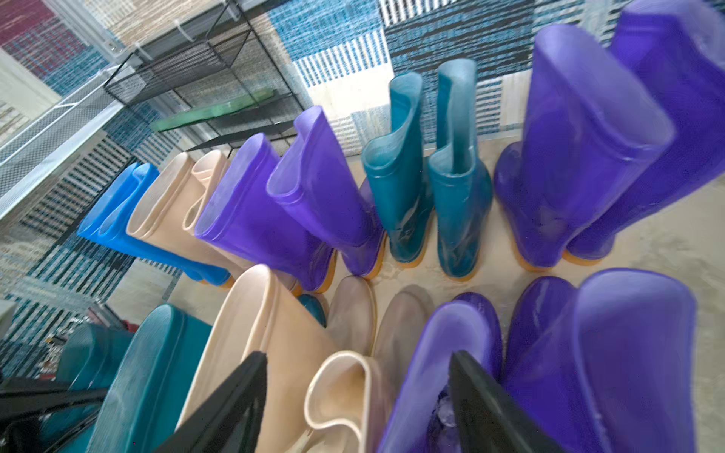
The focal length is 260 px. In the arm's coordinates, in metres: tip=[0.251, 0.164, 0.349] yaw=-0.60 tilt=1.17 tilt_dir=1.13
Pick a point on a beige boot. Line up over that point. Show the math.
Beige boot: pixel (263, 321)
Spot straight below the gripper: (405, 396)
Gap right in the image ≈ -0.110 m
Gap up in the image ≈ 0.051 m
Image right, in the arm's axes = (cos(yaw), sin(yaw)) = (cos(-0.60), sin(-0.60)) = (0.825, -0.565)
Image up, in the arm's axes = (-sin(yaw), cos(yaw)) = (0.565, 0.825)
Move = gap right · image right + gap up · image up = -0.110 · (0.825, -0.565) + 0.051 · (0.565, 0.825) = (-0.062, 0.104) m
Target = tip + move = (0.251, 0.164) + (-0.062, 0.104) = (0.189, 0.268) m
Distance to move = √((-0.062)² + 0.104²) = 0.121 m
Lined up before moving (within 0.02 m)? 0.121 ≥ 0.02, so no
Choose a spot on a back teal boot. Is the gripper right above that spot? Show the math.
Back teal boot: pixel (459, 173)
Spot straight below the gripper: (405, 396)
Gap right in the image ≈ 0.065 m
Gap up in the image ≈ 0.155 m
Image right, in the arm's axes = (cos(yaw), sin(yaw)) = (cos(-0.60), sin(-0.60)) = (0.825, -0.565)
Image up, in the arm's axes = (-sin(yaw), cos(yaw)) = (0.565, 0.825)
Move = gap right · image right + gap up · image up = 0.065 · (0.825, -0.565) + 0.155 · (0.565, 0.825) = (0.141, 0.091) m
Target = tip + move = (0.251, 0.164) + (0.141, 0.091) = (0.392, 0.255) m
Distance to move = √(0.141² + 0.091²) = 0.168 m
Lined up (within 0.02 m)? 0.168 ≥ 0.02, so no
